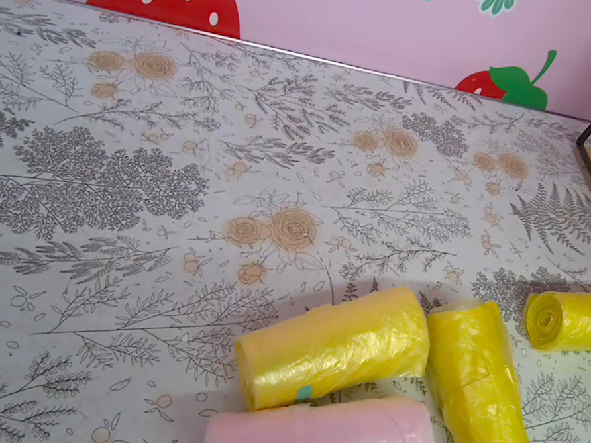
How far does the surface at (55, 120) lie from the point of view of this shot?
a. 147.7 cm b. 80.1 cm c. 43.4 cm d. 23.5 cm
c
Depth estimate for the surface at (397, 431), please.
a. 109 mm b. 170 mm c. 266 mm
c
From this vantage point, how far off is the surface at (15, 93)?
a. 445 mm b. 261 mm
a
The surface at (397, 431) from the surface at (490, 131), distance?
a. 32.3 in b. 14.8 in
b
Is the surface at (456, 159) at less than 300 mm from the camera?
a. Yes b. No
b
